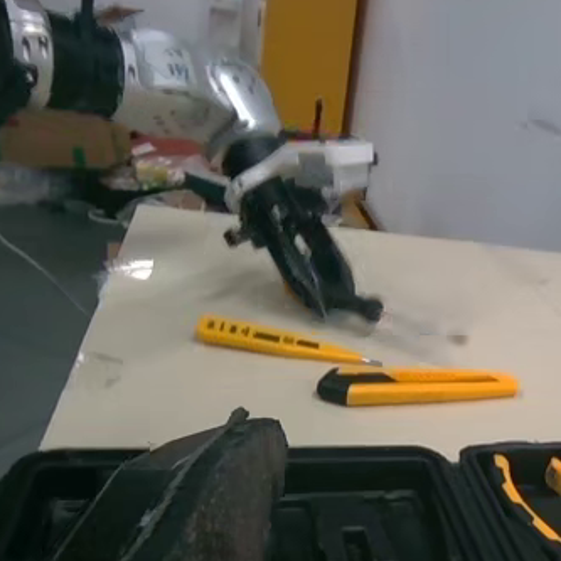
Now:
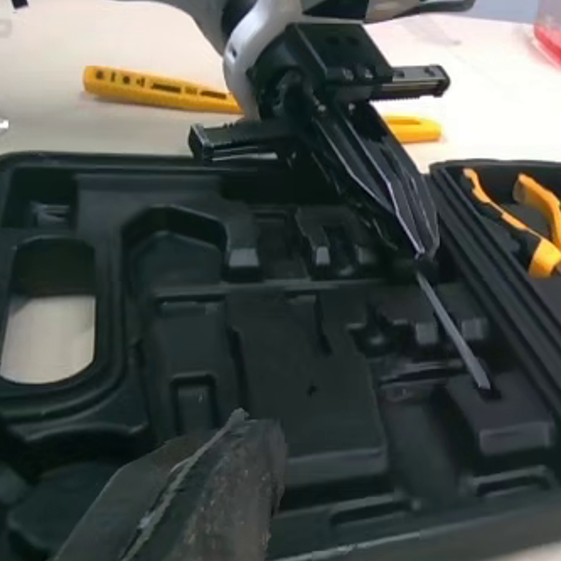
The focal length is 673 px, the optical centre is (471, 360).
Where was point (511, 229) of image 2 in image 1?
[541, 539]
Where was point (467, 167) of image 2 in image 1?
[498, 453]
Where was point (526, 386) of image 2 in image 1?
out of view
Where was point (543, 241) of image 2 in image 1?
out of view
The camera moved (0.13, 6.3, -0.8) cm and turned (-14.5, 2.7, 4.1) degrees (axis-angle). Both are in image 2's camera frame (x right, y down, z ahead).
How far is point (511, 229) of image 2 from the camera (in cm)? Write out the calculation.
Match in image 1: (541, 539)
Lens distortion: small
Corrected for the turn = (541, 539) rotated by (14.5, -2.7, -4.1) degrees = (513, 360)
Disparity in y = 360 - 229 = 131 px
Pixels from centre = 360 - 360 = 0 px
Depth = (focal length * move down - pixels from centre * move ahead) / disparity = (673 * 6.3 - 0 * (-0.8)) / 131 = (4239.9 - 0) / 131 = 4239.9 / 131 = 32.4 cm
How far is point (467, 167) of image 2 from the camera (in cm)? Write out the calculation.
Match in image 1: (498, 453)
Lens distortion: small
Corrected for the turn = (498, 453) rotated by (14.5, -2.7, -4.1) degrees = (467, 281)
Disparity in y = 281 - 167 = 114 px
Pixels from centre = 281 - 360 = -79 px
Depth = (focal length * move down - pixels from centre * move ahead) / disparity = (673 * 6.3 - (-79) * (-0.8)) / 114 = (4239.9 - 63.2) / 114 = 4176.7 / 114 = 36.6 cm
